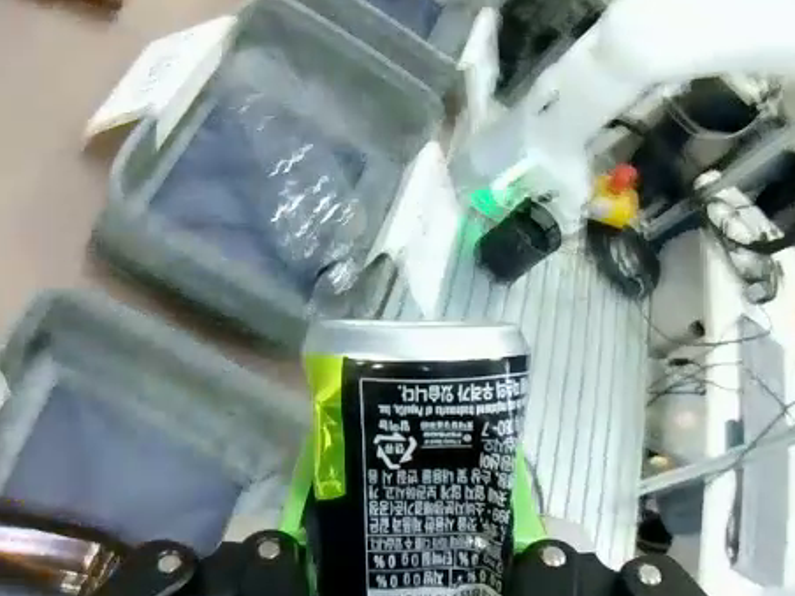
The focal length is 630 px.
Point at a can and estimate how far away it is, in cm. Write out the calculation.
Location: (419, 403)
Edge pixels: (312, 506), (512, 506)
Span in pixels = 512 - 312 = 200 px
Real span ≈ 4.0 cm
Depth = focal length * real span / span in pixels = 630 * 4.0 / 200 = 12.6 cm
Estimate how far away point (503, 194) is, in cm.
71.7
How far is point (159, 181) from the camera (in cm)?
51.5
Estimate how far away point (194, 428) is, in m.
0.472
